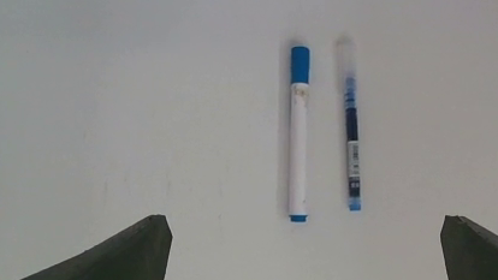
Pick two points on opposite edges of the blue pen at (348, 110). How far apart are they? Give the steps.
True size ≈ 14.9 cm
Endpoints: (344, 37), (355, 210)
Size in pixels = √((355 − 344)² + (210 − 37)²) = 173 px
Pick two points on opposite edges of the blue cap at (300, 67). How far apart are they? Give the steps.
True size ≈ 3.0 cm
Endpoints: (300, 46), (300, 82)
Size in pixels = 82 − 46 = 36 px
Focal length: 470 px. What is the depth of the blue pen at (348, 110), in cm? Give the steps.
Distance = focal length × true size ÷ size in pixels = 470 × 14.9 ÷ 173 = 40.5 cm
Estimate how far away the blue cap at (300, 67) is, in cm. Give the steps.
Distance = focal length × true size ÷ size in pixels = 470 × 3.0 ÷ 36 = 39.2 cm
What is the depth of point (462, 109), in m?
0.412
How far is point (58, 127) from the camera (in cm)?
36.8
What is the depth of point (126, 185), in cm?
37.1
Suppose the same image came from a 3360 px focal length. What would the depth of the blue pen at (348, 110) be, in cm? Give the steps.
Distance = focal length × true size ÷ size in pixels = 3360 × 14.9 ÷ 173 = 289.4 cm
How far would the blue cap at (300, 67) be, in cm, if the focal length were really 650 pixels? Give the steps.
Distance = focal length × true size ÷ size in pixels = 650 × 3.0 ÷ 36 = 54.2 cm
